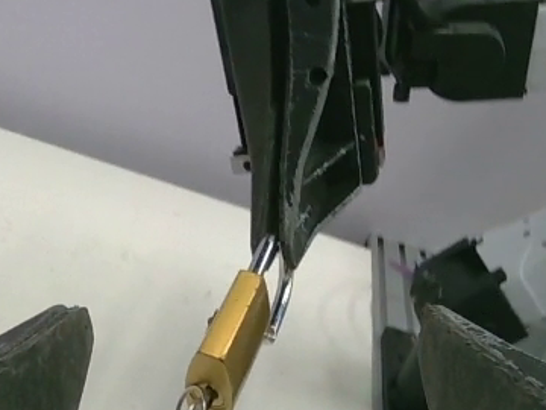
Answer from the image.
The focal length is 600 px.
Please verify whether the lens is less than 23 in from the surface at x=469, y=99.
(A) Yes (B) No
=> (A) Yes
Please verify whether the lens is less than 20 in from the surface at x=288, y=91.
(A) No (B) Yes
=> (B) Yes
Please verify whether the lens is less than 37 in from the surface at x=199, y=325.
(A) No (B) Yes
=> (B) Yes
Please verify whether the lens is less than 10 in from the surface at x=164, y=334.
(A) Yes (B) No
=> (B) No
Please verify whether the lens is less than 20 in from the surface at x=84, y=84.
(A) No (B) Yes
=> (A) No
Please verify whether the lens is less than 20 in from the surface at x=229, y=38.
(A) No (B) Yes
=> (B) Yes
